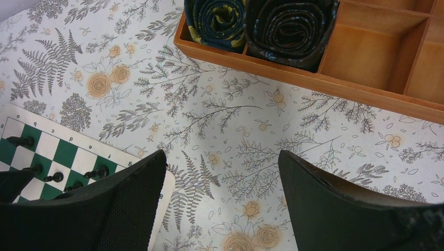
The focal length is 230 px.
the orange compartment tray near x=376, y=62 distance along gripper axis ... 0.150 m
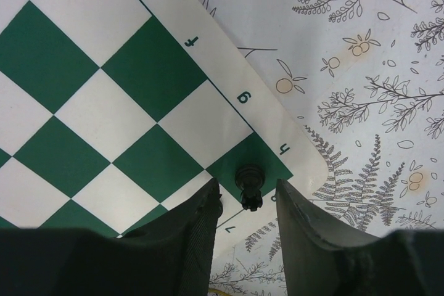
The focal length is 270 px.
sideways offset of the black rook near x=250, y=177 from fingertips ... right by 0.001 m
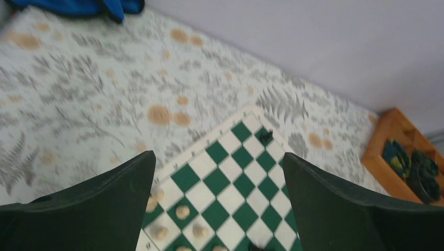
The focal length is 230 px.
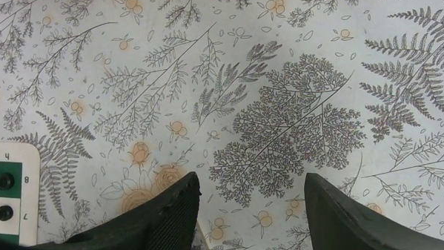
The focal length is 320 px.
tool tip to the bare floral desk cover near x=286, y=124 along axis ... 0.117 m
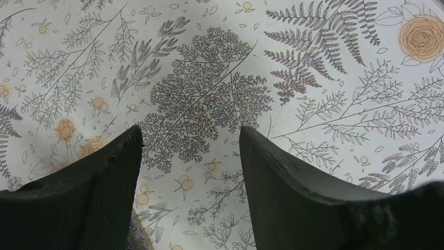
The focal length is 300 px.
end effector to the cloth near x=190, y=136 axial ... 0.075 m
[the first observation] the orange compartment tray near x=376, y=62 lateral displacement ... right by 0.183 m
